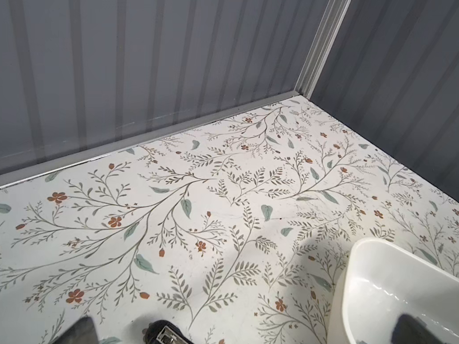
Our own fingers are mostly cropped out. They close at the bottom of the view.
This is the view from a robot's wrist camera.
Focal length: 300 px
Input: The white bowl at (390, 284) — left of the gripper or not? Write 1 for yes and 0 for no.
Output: 0
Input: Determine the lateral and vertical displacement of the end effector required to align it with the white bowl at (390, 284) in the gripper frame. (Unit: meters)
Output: right: 0.193 m, down: 0.219 m
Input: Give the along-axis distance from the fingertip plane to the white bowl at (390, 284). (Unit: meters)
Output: 0.216 m
